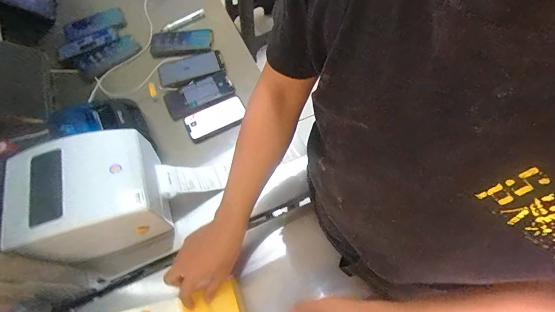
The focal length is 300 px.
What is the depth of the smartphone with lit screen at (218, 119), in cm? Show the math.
Edge pixels: (187, 132), (244, 106)
Physical span across the view ≈ 14.8 cm
Apparent span = √((244 - 187)² + (132 - 106)²) = 63 px
Distance from the camera = focal length · physical span / apparent span = 300 · 14.8 / 63 = 70.5 cm
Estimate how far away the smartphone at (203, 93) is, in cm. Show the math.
Edge pixels: (167, 108), (229, 80)
Physical span across the view ≈ 17.0 cm
Apparent span = √((229 - 167)² + (108 - 80)²) = 68 px
Distance from the camera = focal length · physical span / apparent span = 300 · 17.0 / 68 = 75.0 cm
